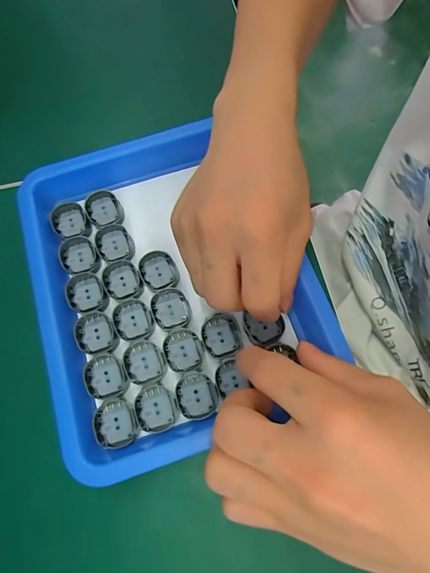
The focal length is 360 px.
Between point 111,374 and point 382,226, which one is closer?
point 111,374

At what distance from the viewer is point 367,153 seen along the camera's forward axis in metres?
1.15

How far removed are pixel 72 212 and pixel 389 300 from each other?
26.1 centimetres

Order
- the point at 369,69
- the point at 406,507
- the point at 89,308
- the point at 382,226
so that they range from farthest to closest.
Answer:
the point at 369,69 > the point at 382,226 > the point at 89,308 > the point at 406,507

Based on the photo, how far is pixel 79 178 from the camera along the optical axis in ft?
0.90

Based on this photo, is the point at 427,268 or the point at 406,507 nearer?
the point at 406,507

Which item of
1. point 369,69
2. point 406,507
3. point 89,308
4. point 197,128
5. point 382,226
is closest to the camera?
point 406,507

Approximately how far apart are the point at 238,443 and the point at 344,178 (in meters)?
1.18

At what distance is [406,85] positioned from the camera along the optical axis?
4.037 feet

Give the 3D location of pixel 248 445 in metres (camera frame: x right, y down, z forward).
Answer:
(0.014, 0.068, 0.154)

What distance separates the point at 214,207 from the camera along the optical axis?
188 millimetres

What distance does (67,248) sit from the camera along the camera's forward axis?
0.26m

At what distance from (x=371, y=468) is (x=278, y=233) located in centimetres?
11.0

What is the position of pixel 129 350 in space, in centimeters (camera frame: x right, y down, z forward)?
(-5.6, 4.2, 23.6)

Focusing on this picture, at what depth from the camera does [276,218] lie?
0.18 m

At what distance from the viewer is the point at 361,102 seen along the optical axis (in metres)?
1.23

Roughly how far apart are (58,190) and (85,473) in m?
0.20

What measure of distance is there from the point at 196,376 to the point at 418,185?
0.21 metres

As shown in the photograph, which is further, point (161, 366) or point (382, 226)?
point (382, 226)

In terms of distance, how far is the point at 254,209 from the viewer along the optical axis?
7.12 inches

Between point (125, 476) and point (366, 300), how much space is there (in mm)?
238

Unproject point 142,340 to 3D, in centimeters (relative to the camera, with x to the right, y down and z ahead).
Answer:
(-4.8, 3.5, 23.8)

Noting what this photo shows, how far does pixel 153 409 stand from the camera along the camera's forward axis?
22.4cm
